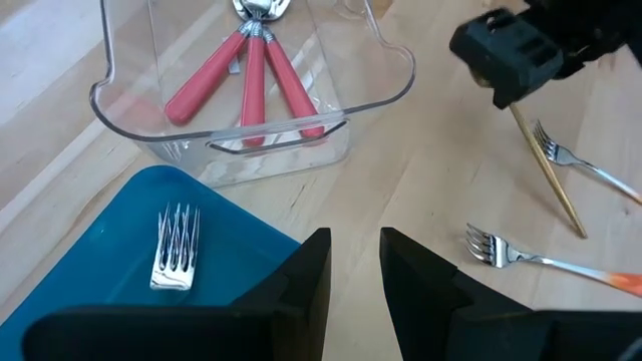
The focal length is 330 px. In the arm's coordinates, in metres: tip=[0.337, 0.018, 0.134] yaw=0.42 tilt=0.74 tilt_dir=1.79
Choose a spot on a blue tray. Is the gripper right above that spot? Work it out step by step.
Blue tray: pixel (110, 261)
Spot straight below the gripper: (303, 278)
Offset right in the image ≈ -0.122 m
Offset up in the image ≈ 0.005 m
Image right, in the arm's axes = (cos(yaw), sin(yaw)) = (cos(0.42), sin(0.42)) = (0.913, 0.408)
Image up, in the arm's axes = (-sin(yaw), cos(yaw)) = (-0.408, 0.913)
Move = offset right × image right + offset up × image up = -0.122 × (0.913, 0.408) + 0.005 × (-0.408, 0.913) = (-0.113, -0.045) m
Goal = tip + move = (0.337, 0.018) + (-0.113, -0.045) = (0.224, -0.027) m
Length of the move = √((-0.113)² + (-0.045)²) = 0.122 m
Lined up (within 0.02 m)? 0.122 ≥ 0.02, so no
